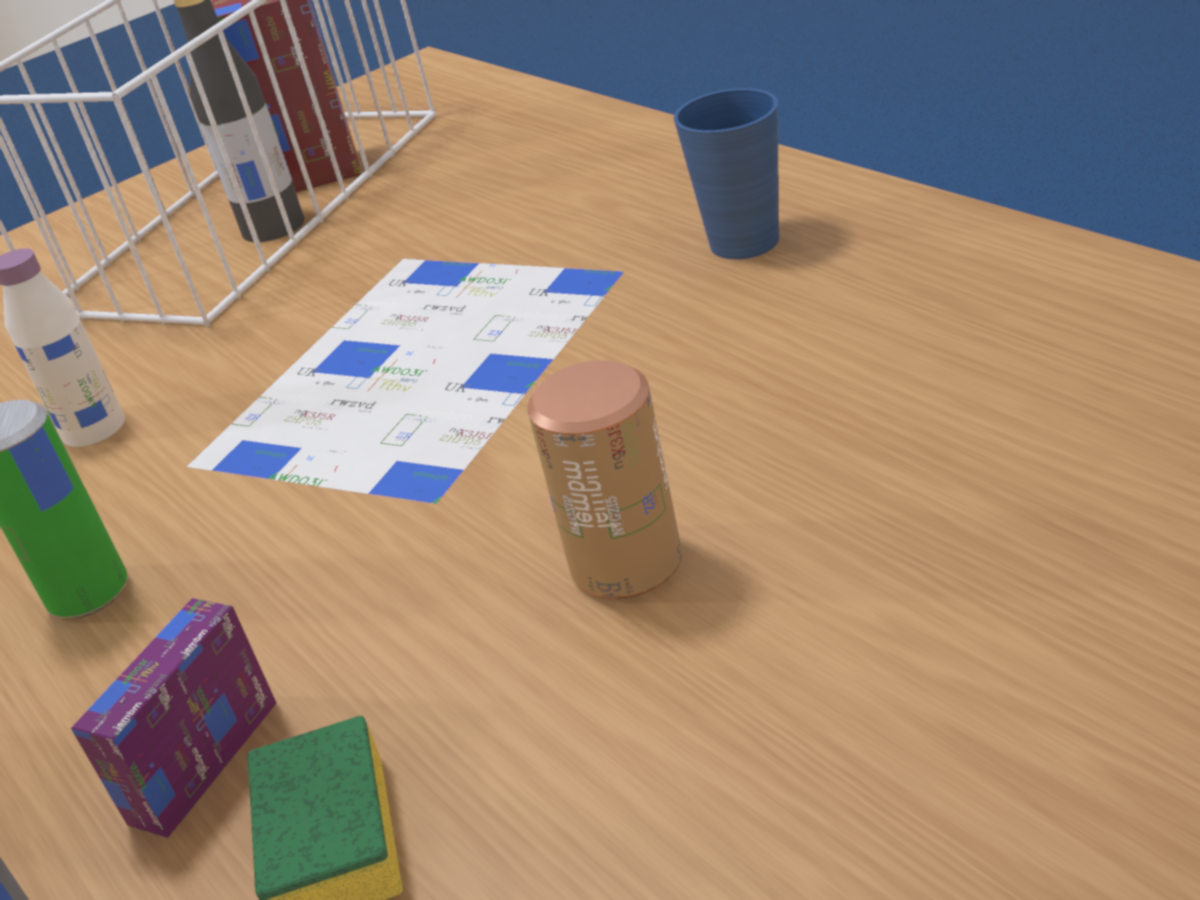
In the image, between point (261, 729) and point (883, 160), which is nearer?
point (261, 729)

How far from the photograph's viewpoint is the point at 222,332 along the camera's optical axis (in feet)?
3.764

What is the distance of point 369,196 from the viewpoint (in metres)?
1.318

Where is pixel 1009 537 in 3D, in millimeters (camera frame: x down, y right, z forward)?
(48, 225, 769)

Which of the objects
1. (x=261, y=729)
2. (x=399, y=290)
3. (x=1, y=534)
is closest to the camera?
(x=261, y=729)

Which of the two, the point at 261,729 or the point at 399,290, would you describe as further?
the point at 399,290

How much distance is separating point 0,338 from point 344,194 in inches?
13.02

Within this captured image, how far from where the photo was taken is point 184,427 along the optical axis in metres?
1.034

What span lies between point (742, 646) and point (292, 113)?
802 millimetres

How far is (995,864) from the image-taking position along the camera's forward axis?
1.977ft

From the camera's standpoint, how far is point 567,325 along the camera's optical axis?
3.442 feet

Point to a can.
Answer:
(606,477)

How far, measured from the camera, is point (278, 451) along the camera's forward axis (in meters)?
0.982

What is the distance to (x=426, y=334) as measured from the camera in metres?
1.079

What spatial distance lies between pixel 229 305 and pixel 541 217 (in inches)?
10.85

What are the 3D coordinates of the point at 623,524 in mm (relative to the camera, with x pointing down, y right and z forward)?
(40, 13, 753)

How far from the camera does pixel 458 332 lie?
1072mm

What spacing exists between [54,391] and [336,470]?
232 millimetres

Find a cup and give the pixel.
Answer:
[734,168]
